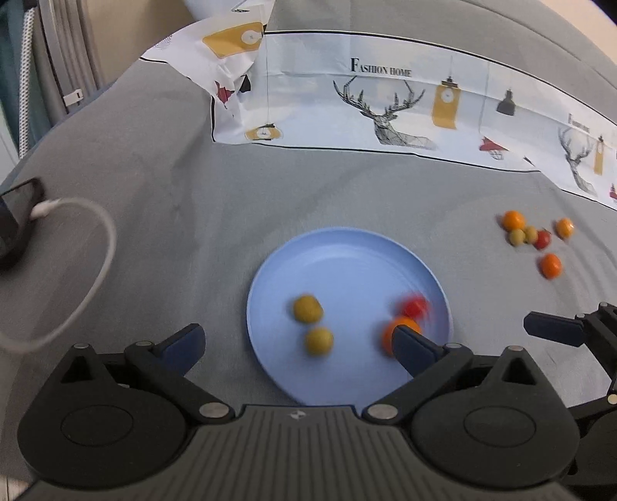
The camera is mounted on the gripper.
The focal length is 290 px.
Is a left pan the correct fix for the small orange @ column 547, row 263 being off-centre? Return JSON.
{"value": "no"}
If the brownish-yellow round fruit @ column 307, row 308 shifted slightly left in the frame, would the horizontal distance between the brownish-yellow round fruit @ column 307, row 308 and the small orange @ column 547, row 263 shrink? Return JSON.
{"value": "no"}
